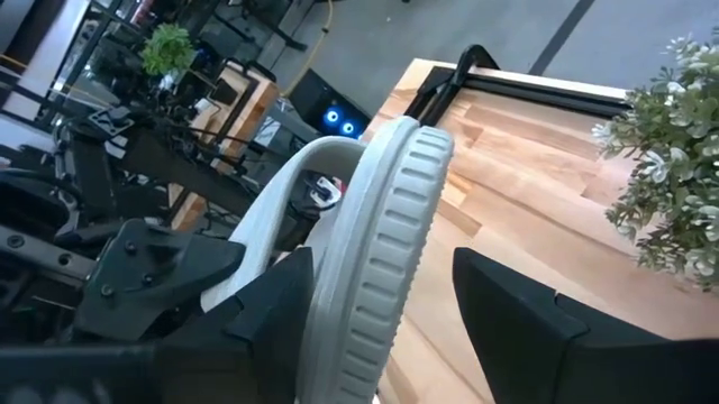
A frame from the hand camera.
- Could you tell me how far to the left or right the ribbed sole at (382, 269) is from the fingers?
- 0.004 meters to the left.
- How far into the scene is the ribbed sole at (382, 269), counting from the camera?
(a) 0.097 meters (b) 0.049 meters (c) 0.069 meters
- a
